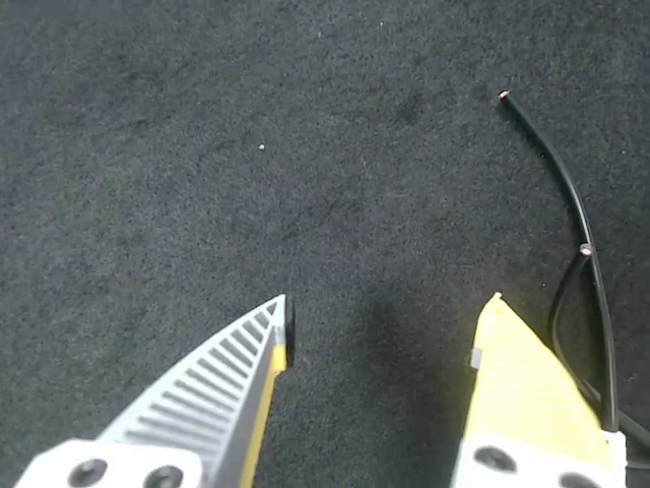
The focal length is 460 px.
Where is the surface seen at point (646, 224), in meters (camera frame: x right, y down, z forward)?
(0.122, -0.005, 0.170)

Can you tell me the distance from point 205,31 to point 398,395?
0.504 ft

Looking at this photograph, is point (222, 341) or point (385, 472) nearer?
point (222, 341)

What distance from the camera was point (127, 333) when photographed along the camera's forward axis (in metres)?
0.172

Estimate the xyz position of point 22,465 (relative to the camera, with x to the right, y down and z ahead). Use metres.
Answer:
(-0.108, 0.084, 0.170)

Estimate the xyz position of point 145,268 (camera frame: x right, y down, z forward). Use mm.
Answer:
(-63, 11, 173)

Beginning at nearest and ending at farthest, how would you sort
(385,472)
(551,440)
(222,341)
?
(551,440), (222,341), (385,472)

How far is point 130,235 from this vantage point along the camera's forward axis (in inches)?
6.82

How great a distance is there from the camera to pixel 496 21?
17.3 centimetres

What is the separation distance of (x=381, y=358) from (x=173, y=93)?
126 millimetres

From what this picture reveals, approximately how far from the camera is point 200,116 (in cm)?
17.4

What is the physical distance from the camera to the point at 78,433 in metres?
0.171

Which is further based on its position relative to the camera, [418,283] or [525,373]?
[418,283]

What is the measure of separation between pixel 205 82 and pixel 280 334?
10.7cm

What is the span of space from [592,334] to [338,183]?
108 millimetres

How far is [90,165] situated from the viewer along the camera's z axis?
17.4 cm

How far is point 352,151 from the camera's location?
0.172 meters

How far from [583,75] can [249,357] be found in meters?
0.159

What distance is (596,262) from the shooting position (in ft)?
0.558

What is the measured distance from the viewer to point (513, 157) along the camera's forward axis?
0.562ft

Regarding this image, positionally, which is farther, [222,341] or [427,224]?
[427,224]

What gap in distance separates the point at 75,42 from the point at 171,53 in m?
0.037

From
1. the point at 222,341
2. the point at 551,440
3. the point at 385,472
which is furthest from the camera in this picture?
the point at 385,472
